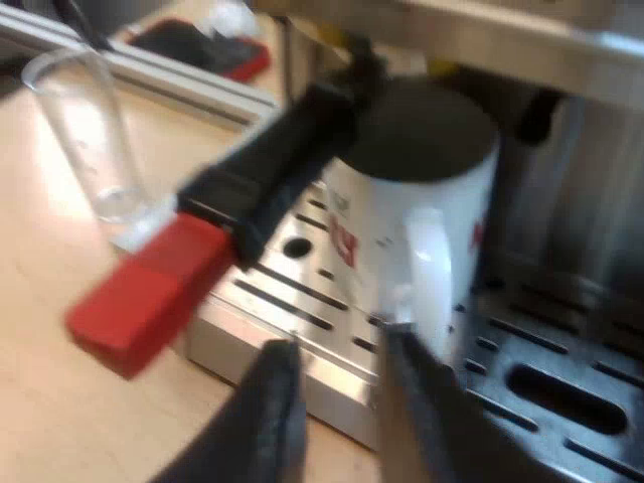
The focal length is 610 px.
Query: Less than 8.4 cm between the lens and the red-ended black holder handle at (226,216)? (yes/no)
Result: no
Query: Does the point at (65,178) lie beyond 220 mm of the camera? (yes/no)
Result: yes
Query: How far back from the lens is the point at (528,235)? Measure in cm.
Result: 34.5 cm
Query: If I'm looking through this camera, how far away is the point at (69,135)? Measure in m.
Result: 0.401 m
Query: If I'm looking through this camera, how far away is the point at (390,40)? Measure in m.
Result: 0.181 m
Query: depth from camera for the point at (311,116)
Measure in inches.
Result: 8.6 in
